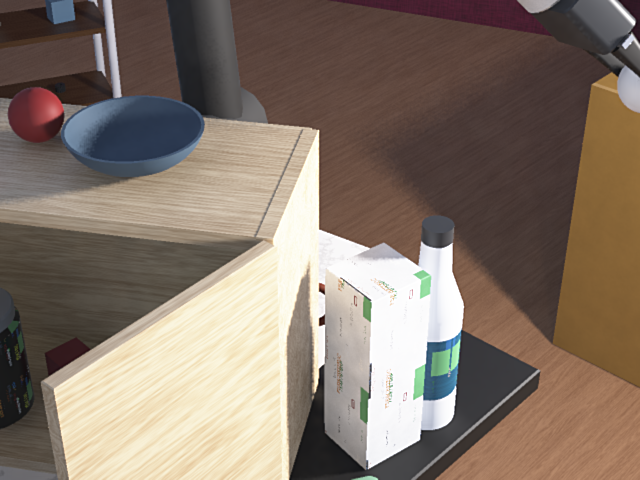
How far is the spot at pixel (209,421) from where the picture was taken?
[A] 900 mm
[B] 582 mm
[A]
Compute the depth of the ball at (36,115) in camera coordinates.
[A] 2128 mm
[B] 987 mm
[B]
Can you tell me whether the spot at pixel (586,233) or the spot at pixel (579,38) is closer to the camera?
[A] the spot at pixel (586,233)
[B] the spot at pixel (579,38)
[B]
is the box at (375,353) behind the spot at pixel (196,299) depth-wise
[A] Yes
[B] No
[A]
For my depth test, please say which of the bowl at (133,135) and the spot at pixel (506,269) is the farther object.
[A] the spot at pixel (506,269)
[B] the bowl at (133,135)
[A]
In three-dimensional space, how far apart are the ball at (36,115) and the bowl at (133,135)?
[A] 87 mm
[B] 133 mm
[A]
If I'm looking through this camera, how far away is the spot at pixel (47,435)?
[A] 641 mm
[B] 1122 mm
[B]
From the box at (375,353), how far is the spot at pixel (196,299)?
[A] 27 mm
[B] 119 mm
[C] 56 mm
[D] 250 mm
[D]
